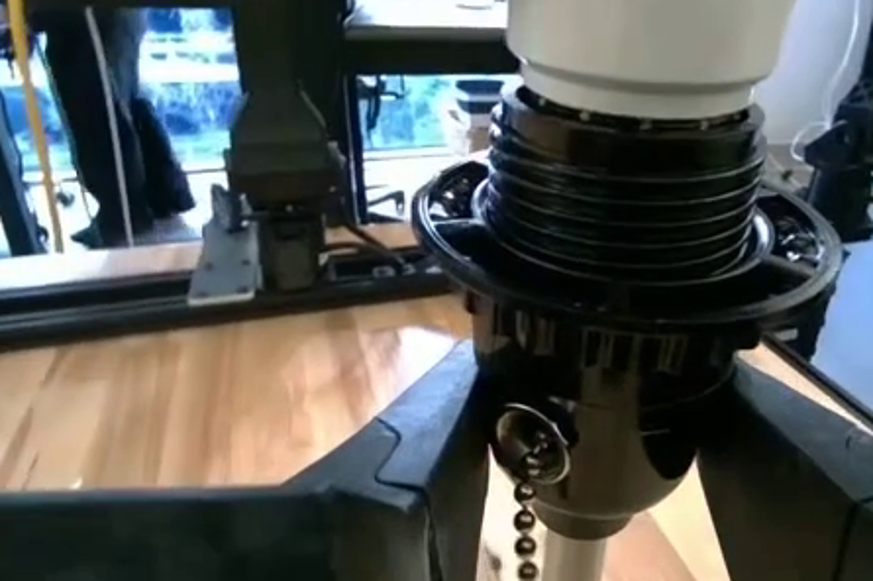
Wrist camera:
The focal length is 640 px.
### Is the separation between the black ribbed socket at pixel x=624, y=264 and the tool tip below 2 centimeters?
No.

